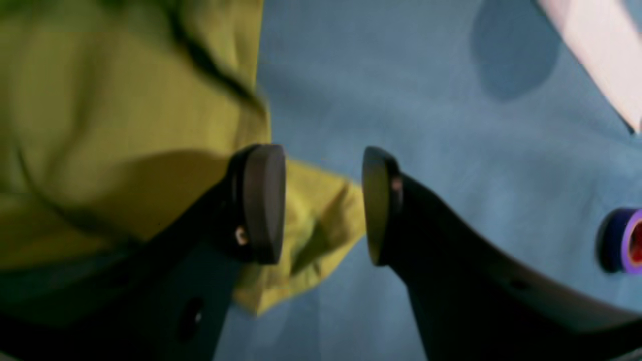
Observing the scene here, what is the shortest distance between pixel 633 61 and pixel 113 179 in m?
0.357

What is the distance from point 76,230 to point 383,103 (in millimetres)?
184

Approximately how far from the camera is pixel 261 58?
15.7cm

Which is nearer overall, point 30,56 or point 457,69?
point 30,56

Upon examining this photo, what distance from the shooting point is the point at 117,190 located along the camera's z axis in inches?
5.66

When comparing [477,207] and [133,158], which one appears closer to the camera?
[133,158]

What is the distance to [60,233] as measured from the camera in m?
0.140

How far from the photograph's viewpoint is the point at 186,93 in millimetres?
150

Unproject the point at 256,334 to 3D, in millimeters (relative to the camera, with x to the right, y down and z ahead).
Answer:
(-39, 92, 165)

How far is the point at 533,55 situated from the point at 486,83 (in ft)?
0.136

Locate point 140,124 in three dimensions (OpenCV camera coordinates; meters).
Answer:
(-0.097, -0.030, 0.147)

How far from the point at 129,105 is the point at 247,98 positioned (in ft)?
0.201

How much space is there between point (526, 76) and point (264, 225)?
0.673ft

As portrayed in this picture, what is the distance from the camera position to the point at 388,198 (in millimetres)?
82

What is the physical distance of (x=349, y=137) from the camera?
168 mm

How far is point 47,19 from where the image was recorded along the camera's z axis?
0.444ft

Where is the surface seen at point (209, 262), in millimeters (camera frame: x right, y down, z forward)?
(-29, 22, 73)

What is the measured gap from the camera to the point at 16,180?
0.132 metres

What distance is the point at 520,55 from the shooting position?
0.184 metres

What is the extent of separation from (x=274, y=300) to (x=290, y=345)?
0.031 m

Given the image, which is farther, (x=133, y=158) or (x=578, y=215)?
(x=578, y=215)
